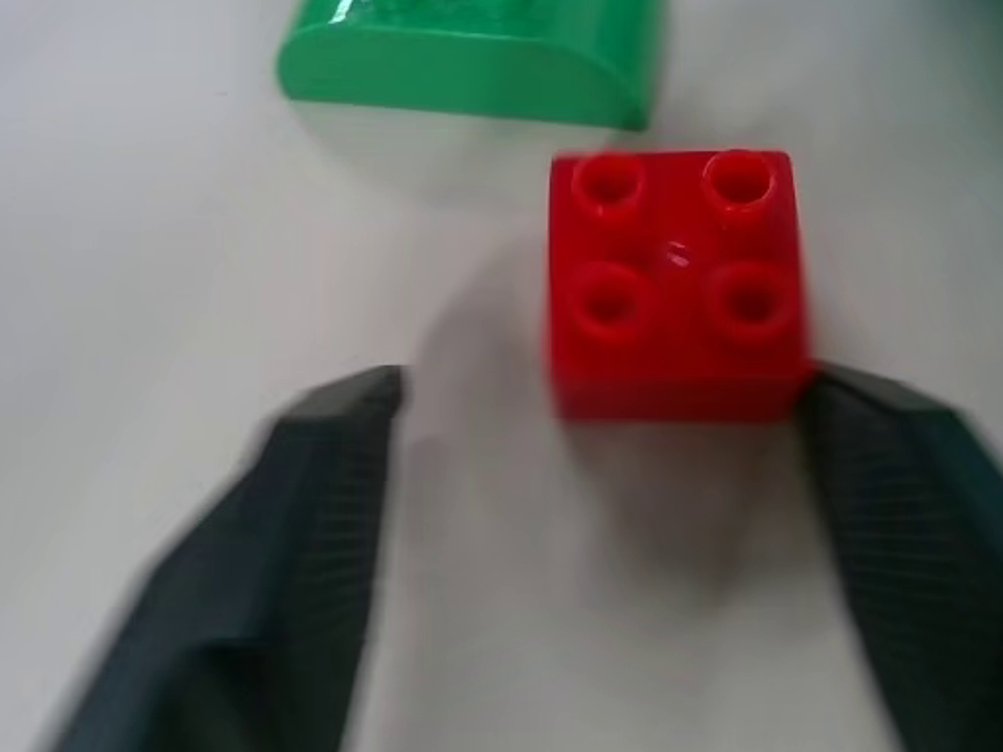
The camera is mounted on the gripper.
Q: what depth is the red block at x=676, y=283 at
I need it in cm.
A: About 9.1 cm from the camera.
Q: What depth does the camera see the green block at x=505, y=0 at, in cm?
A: Around 11.1 cm.
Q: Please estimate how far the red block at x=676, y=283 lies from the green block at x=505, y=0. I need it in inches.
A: Approximately 2.0 in.
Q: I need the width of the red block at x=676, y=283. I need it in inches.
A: That'd be about 1.1 in.
